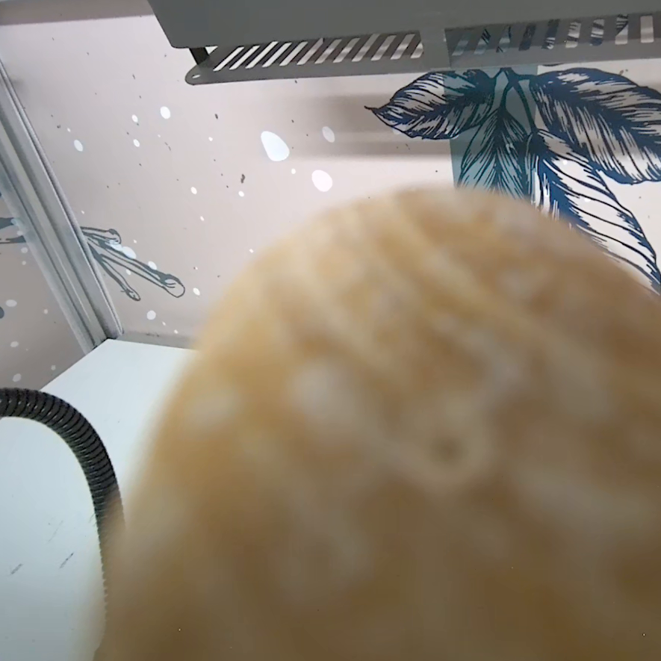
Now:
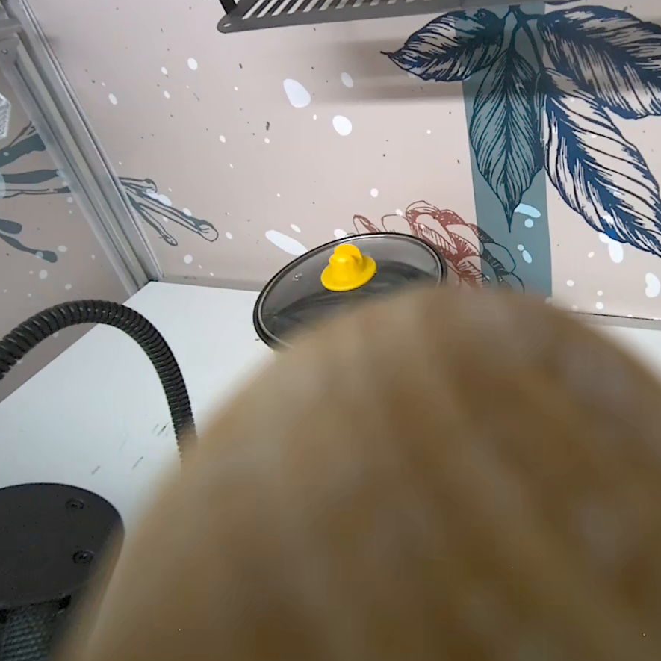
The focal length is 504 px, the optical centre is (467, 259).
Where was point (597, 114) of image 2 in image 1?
[591, 178]
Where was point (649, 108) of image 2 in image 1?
[645, 174]
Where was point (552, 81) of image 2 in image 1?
[544, 142]
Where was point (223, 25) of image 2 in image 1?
[192, 76]
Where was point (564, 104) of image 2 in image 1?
[556, 166]
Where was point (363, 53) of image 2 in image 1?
[346, 108]
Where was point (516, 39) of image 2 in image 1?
[507, 99]
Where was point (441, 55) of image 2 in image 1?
[429, 113]
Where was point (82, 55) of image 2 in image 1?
[48, 100]
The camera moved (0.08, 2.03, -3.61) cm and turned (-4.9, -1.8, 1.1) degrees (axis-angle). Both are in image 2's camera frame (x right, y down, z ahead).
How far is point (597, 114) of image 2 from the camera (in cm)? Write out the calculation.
In image 1: (591, 178)
Lens distortion: small, but non-square pixels can throw off triangulation
Depth ≈ 50.0 cm
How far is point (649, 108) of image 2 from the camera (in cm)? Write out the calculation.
In image 1: (645, 174)
Lens distortion: small, but non-square pixels can throw off triangulation
Depth ≈ 48.3 cm
